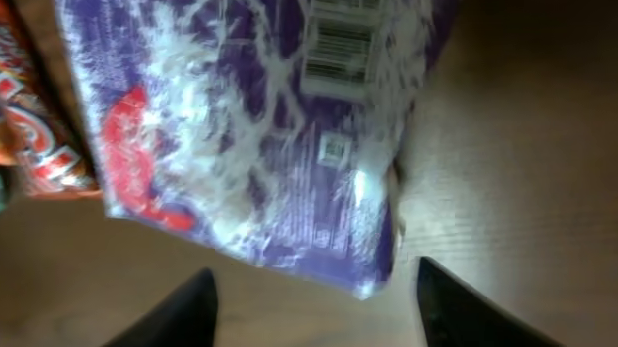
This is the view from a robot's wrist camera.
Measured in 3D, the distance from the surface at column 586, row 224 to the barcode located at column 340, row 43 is 13 centimeters.
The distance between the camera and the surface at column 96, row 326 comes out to 33 centimeters.
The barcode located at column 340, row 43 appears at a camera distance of 9 centimeters.
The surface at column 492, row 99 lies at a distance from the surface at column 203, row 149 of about 11 centimeters.
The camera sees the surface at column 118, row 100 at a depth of 11 centimeters.
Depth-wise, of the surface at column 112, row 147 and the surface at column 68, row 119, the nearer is the surface at column 112, row 147.
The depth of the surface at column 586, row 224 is 13 centimeters.
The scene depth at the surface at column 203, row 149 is 11 centimeters.
